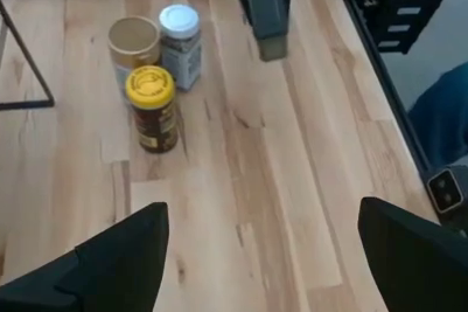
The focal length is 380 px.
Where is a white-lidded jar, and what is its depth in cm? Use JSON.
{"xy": [179, 43], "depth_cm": 44.2}
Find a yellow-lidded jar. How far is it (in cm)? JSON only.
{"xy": [151, 84], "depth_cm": 38.5}
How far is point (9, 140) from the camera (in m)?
0.461
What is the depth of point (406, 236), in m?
0.083
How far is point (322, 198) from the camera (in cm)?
45.8
